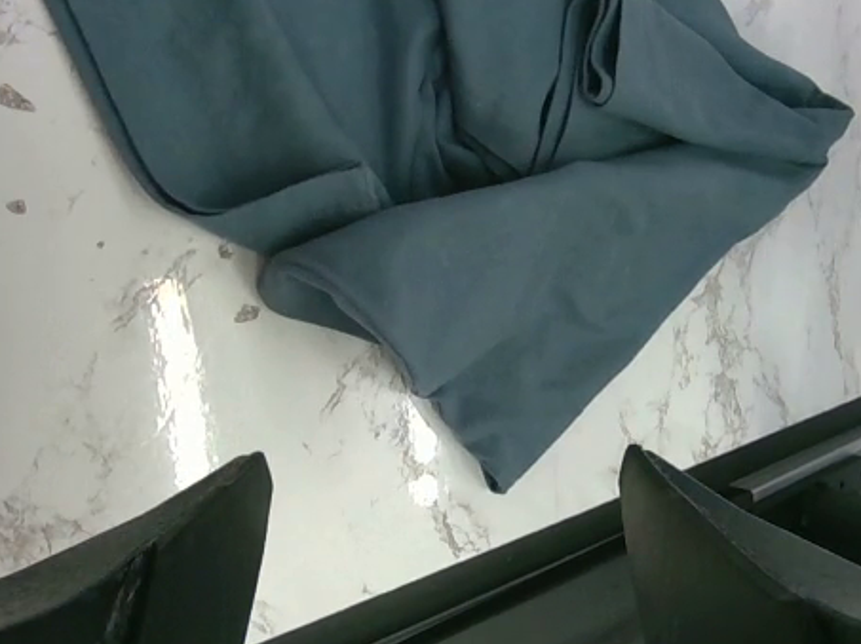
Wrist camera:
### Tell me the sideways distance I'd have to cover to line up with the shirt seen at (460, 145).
right by 7 mm

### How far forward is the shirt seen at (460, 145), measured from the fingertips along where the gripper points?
208 mm

